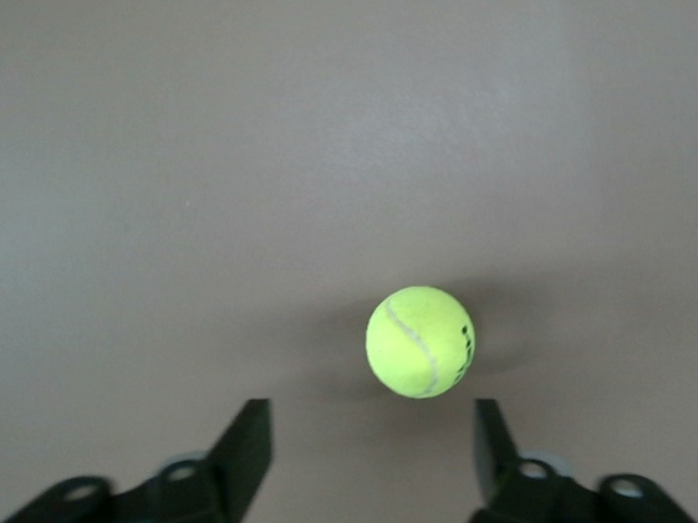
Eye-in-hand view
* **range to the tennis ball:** 261 millimetres
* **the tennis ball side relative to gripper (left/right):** right
